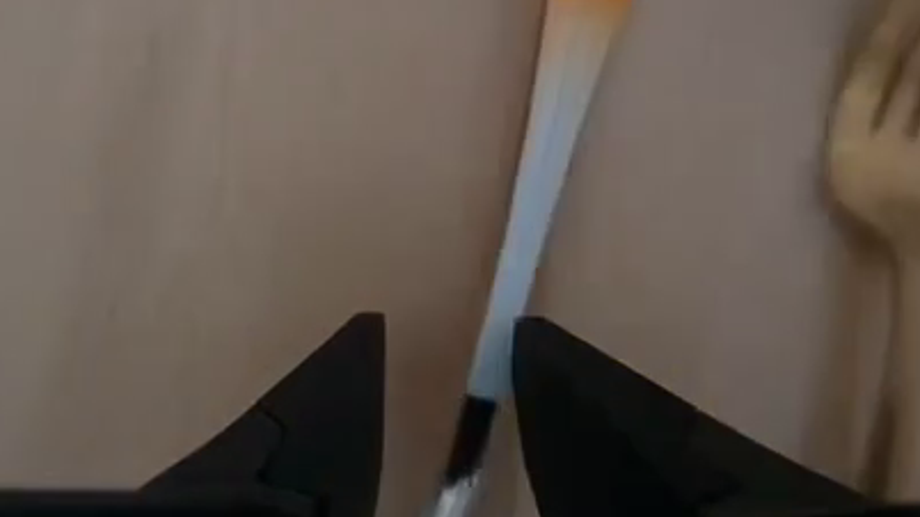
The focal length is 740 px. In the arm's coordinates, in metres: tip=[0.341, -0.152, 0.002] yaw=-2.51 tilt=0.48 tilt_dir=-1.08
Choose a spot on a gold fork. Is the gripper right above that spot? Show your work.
Gold fork: at (916, 117)
Going straight down, the gripper lands at: (455, 355)
Error right in the picture ≈ 0.078 m
Error up in the picture ≈ 0.039 m
Picture right, in the arm's axes = (cos(yaw), sin(yaw)) = (cos(-2.51), sin(-2.51)) = (-0.807, -0.590)
Picture up, in the arm's axes = (-sin(yaw), cos(yaw)) = (0.590, -0.807)
Move = error right * picture right + error up * picture up = 0.078 * (-0.807, -0.590) + 0.039 * (0.590, -0.807) = (-0.040, -0.077) m
Target = tip + move = (0.341, -0.152) + (-0.040, -0.077) = (0.301, -0.229) m
Distance to move = sqrt((-0.040)^2 + (-0.077)^2) = 0.087 m
Lined up (within 0.02 m)? 0.087 >= 0.02, so no
